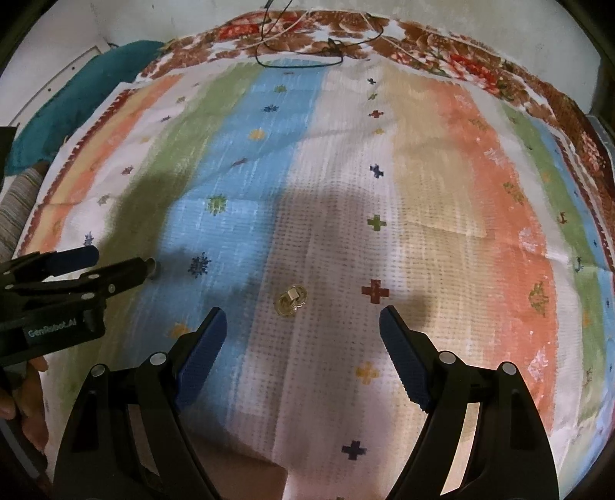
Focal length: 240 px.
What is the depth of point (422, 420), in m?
0.12
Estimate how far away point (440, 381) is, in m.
0.06
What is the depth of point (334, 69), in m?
0.33
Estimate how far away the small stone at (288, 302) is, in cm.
17.3
